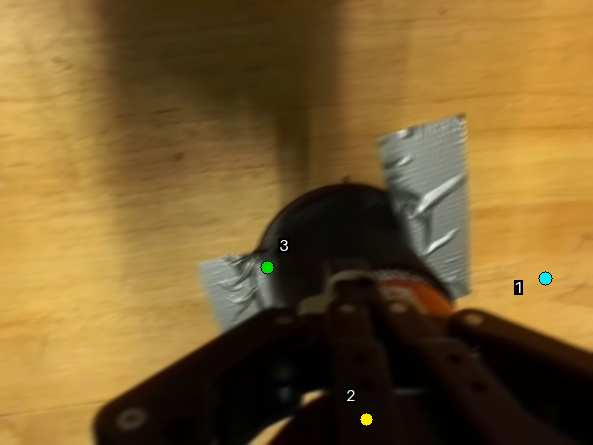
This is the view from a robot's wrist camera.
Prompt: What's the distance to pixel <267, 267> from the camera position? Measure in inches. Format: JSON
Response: {"result_in": 10.5}

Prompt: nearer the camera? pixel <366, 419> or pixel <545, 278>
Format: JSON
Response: {"result": "pixel <366, 419>"}

